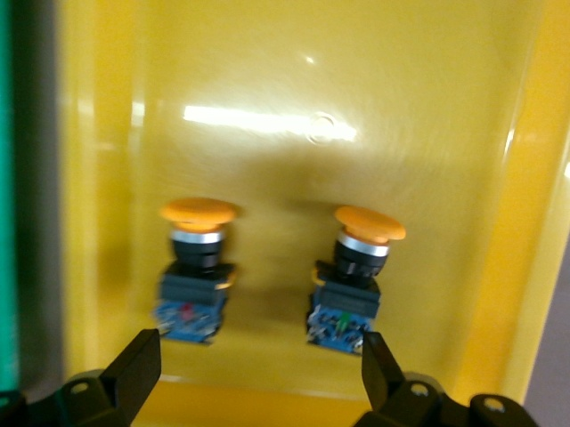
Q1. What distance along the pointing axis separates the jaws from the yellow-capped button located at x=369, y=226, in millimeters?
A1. To be level with the yellow-capped button located at x=369, y=226, the gripper must still advance 24 mm.

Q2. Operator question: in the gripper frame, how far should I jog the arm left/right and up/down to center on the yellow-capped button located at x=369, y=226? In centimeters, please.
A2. The in-plane displacement from the gripper axis to the yellow-capped button located at x=369, y=226 amounts to 5.4 cm right and 5.1 cm up.

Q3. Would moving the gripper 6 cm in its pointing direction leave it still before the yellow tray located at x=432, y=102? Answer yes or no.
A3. no

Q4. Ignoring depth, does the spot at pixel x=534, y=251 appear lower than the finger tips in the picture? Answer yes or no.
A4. No.

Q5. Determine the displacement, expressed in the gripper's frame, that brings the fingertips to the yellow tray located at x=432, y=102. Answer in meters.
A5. The hand-frame displacement from the fingertips to the yellow tray located at x=432, y=102 is 0.094 m right, 0.119 m up and 0.044 m forward.

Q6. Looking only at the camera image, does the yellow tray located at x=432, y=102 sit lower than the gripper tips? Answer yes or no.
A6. No.

